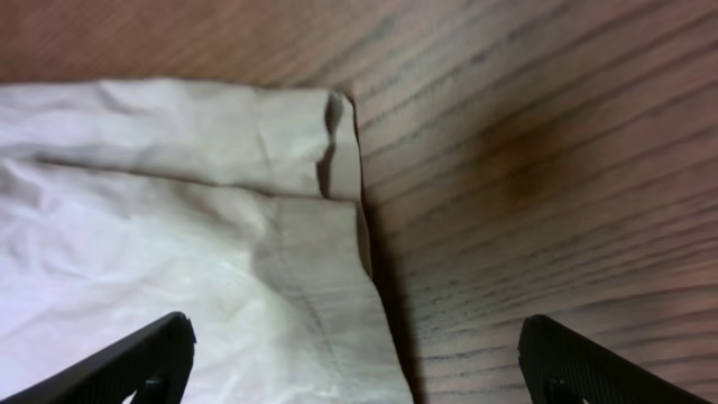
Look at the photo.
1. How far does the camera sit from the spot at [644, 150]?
About 0.117 m.
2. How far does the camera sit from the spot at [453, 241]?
About 0.141 m.
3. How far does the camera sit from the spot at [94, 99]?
About 0.165 m.
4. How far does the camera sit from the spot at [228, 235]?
About 0.167 m.
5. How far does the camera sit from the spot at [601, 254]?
About 0.129 m.
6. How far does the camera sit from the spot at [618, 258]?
About 0.128 m.
